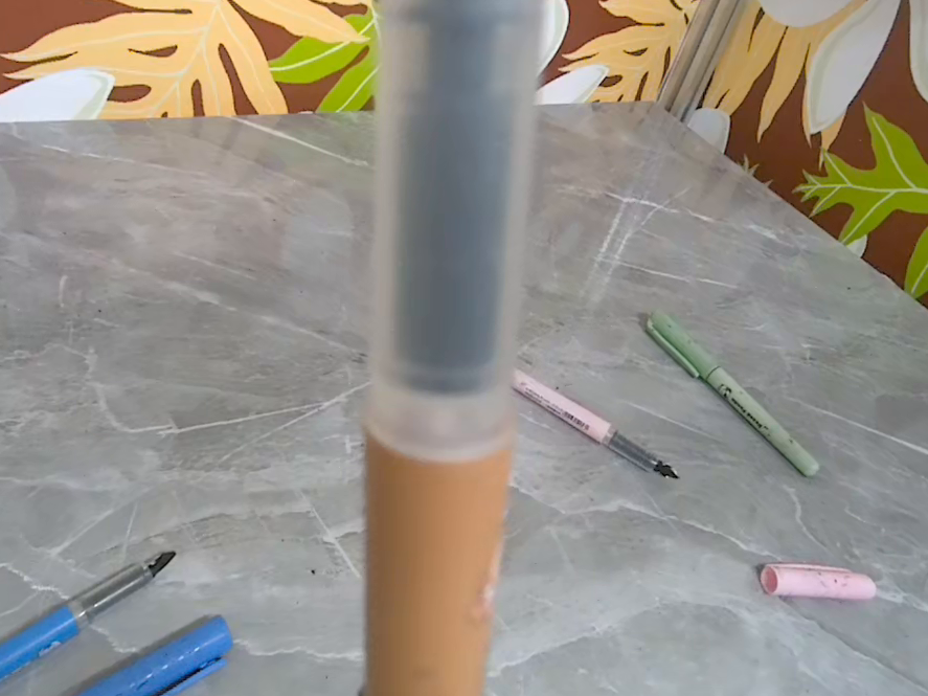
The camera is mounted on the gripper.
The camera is 27.6 centimeters above the table.
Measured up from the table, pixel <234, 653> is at 0.0 centimeters.
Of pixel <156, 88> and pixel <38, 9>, pixel <38, 9> is higher.
